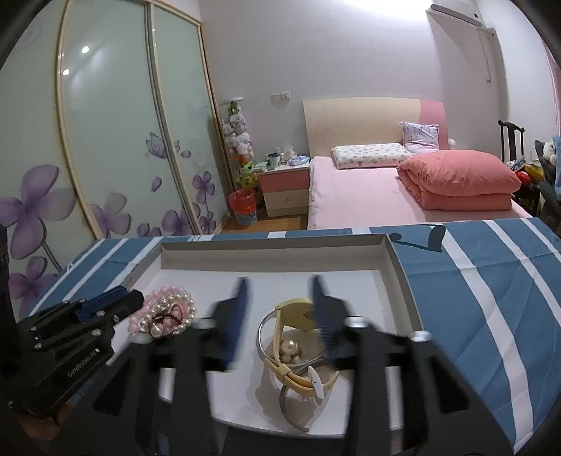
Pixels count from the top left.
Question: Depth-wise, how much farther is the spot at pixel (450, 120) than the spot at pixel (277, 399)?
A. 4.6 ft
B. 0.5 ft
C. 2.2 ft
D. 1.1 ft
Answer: A. 4.6 ft

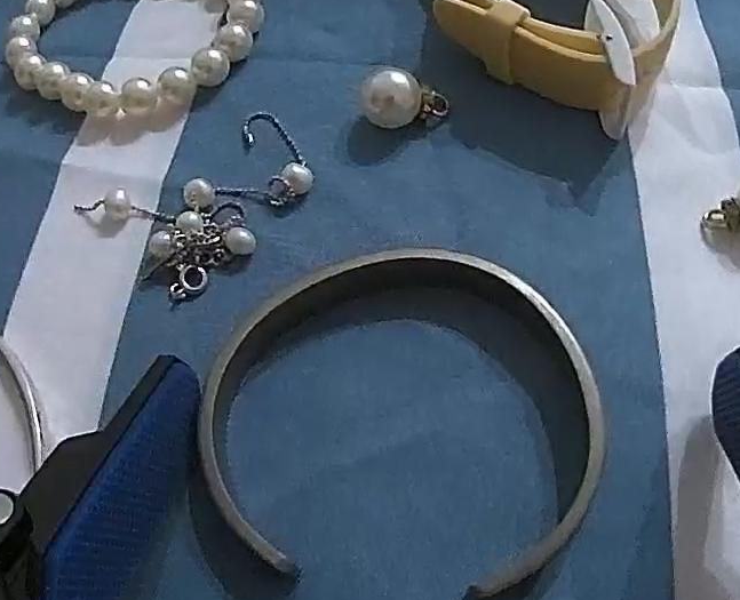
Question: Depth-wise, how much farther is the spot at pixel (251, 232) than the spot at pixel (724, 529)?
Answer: 0.1 ft

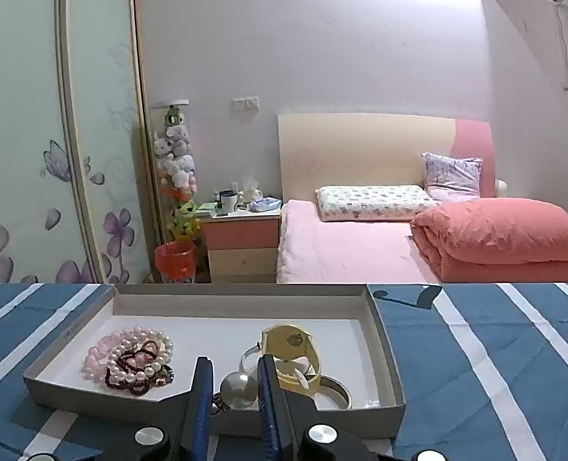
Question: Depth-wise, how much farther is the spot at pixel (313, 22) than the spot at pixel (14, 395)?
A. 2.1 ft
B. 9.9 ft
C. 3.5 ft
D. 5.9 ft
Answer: D. 5.9 ft

